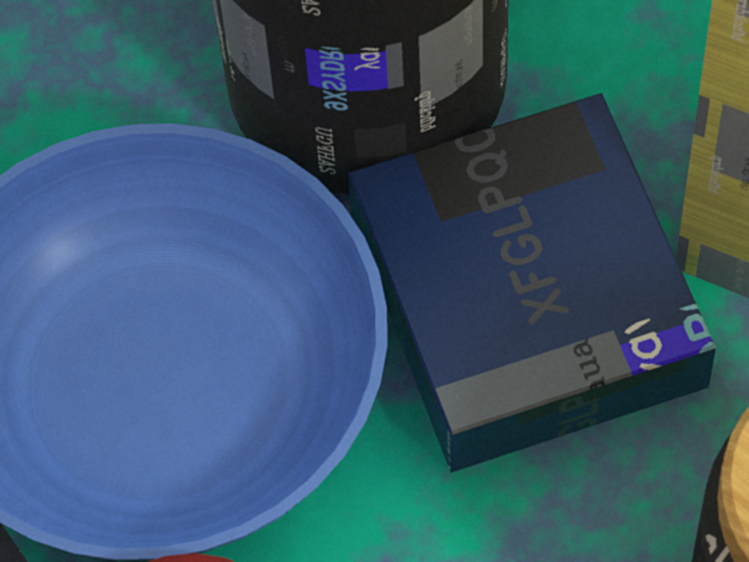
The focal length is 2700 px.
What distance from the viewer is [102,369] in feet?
2.442

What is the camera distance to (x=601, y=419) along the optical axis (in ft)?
2.405

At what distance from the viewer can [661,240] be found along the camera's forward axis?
0.731 m

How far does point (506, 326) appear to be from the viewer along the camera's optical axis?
72.1cm

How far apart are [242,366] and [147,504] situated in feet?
0.157

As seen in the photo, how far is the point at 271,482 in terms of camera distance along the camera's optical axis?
28.28 inches

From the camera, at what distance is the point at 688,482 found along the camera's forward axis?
2.387 feet

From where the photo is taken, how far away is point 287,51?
27.73 inches

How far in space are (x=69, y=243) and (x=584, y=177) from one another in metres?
0.144

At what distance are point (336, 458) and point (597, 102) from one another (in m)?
0.131

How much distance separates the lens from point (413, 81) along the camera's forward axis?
715 mm

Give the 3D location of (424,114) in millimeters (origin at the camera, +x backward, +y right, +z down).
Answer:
(-732, 14, -45)

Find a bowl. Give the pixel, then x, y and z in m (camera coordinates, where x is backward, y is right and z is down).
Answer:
(176,340), at (-0.748, -0.055, 0.016)

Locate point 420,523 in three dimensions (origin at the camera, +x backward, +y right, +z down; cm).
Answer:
(-72.5, 1.2, 6.5)

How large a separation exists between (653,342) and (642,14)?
12.3 cm
